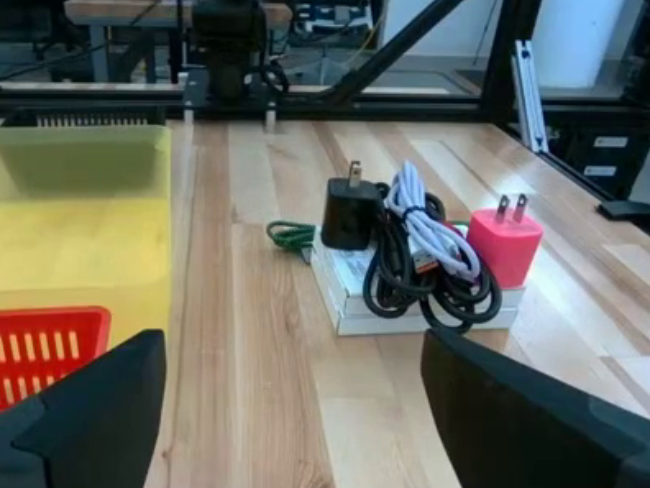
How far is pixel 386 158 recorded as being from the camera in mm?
633

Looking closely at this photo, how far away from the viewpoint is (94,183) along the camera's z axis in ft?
1.541

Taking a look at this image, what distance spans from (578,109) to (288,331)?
0.651m

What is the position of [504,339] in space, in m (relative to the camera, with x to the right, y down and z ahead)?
(0.113, 0.061, 0.356)

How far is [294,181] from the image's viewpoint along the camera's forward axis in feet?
1.812

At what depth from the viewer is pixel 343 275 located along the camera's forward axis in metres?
0.340

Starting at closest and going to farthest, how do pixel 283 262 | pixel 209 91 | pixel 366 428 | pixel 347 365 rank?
1. pixel 366 428
2. pixel 347 365
3. pixel 283 262
4. pixel 209 91

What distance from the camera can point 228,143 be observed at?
63.9 centimetres

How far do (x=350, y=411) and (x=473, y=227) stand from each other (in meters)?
0.138

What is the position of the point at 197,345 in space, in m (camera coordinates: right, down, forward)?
(-0.078, 0.062, 0.317)

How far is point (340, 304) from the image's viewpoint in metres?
0.337

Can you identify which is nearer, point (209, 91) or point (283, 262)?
point (283, 262)

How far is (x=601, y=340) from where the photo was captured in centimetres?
36.6

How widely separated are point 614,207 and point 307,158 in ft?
1.006

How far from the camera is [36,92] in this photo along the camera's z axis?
712mm

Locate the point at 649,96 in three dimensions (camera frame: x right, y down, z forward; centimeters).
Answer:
(46.1, -21.2, 84.1)

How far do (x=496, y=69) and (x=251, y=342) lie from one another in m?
0.591

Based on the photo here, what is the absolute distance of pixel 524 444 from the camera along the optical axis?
77 millimetres

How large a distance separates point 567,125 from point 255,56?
0.452 metres

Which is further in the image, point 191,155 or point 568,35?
point 568,35

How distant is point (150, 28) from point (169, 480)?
2.082 metres

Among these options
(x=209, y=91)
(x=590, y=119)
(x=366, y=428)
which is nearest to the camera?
(x=366, y=428)

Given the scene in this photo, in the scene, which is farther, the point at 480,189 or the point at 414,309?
the point at 480,189
